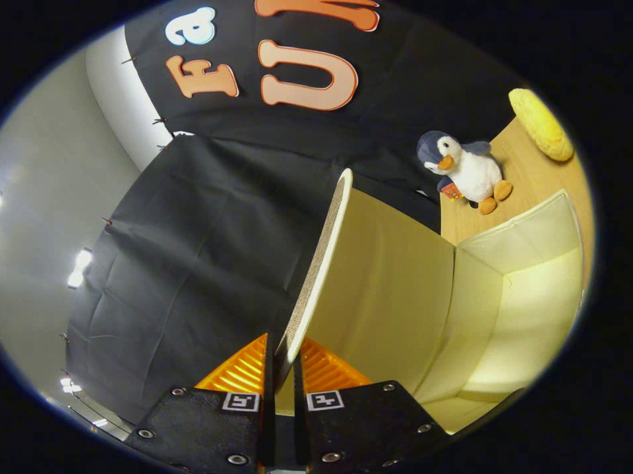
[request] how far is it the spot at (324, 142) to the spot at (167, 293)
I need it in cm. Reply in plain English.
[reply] Close to 91 centimeters.
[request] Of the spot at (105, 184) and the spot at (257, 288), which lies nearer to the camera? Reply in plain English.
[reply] The nearer one is the spot at (257, 288).
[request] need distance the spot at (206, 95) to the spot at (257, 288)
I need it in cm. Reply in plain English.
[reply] About 95 centimeters apart.
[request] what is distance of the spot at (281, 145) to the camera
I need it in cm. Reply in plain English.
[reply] Approximately 92 centimeters.
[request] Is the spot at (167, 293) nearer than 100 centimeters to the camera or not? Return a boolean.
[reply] True
